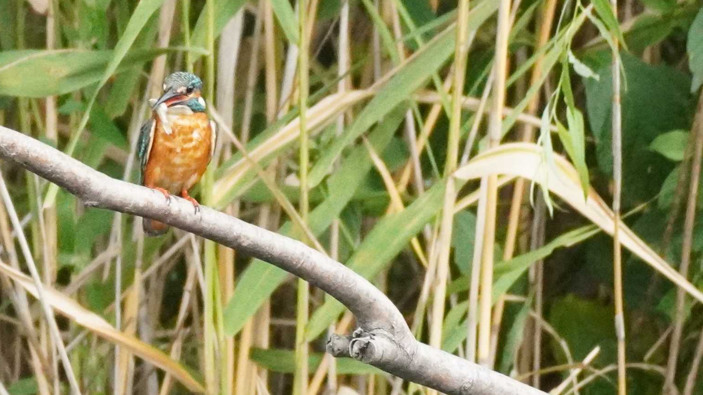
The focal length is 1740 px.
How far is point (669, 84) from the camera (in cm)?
155.2
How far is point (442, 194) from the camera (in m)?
1.358
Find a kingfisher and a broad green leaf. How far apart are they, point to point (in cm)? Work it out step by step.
Kingfisher: pixel (175, 142), depth ≈ 144.4 cm
Broad green leaf: pixel (15, 72), depth ≈ 138.3 cm
Difference across the image ≈ 13.7 cm
Depth difference = 144.4 − 138.3 = 6.1 cm
Distance = √(difference across the image² + depth difference²) = √(13.7² + 6.1²) = 15.0 cm
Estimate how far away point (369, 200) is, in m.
1.544
